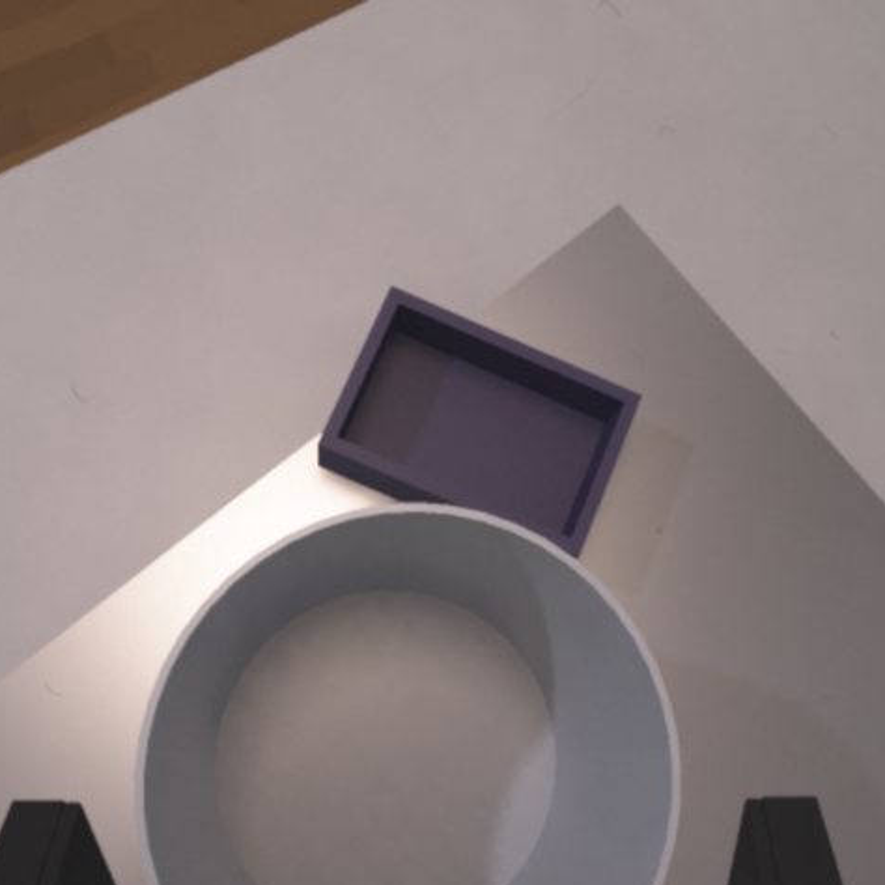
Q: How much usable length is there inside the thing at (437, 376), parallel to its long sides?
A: 6.4 centimetres
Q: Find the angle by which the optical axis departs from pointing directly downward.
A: 15°
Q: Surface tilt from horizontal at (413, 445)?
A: 0°
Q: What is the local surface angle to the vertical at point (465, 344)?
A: 0°
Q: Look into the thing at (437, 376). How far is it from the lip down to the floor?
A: 2.2 centimetres
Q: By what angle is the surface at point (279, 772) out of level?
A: 0°
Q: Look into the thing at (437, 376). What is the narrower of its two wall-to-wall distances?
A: 3.9 centimetres
